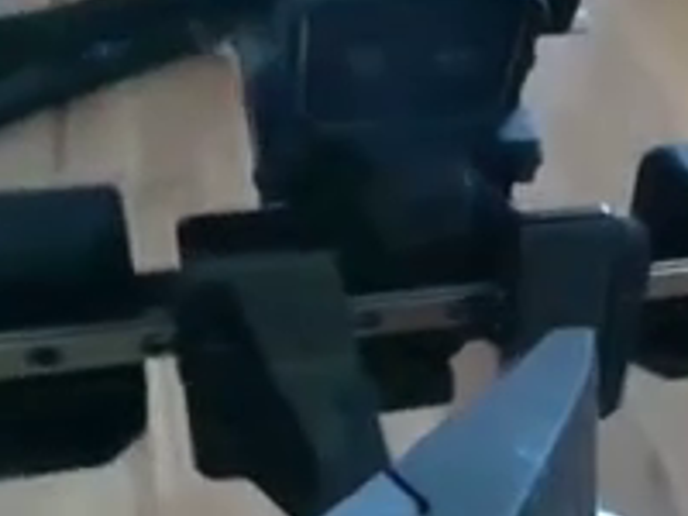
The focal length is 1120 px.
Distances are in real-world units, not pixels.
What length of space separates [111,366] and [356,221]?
0.187 feet

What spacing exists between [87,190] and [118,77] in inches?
23.15

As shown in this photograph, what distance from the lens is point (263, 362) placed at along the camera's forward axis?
0.22 meters

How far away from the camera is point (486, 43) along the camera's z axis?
0.722 ft

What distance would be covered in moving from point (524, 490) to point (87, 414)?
0.639 ft

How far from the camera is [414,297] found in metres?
0.25

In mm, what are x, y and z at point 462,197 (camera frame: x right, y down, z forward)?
(26, -13, 242)

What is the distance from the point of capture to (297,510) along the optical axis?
0.22m

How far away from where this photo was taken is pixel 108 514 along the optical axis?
1.904 ft

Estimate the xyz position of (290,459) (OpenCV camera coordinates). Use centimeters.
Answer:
(-0.8, 3.7, 22.2)

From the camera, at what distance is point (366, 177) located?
0.798 ft

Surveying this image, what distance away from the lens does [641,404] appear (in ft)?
1.64

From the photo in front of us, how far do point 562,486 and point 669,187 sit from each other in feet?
0.61

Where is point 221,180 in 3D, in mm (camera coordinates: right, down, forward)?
(-68, -47, 706)

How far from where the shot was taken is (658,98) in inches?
24.17

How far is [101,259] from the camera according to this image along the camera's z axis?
23.4 cm

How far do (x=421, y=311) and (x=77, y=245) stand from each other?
70 mm

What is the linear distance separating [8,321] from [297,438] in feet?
0.20
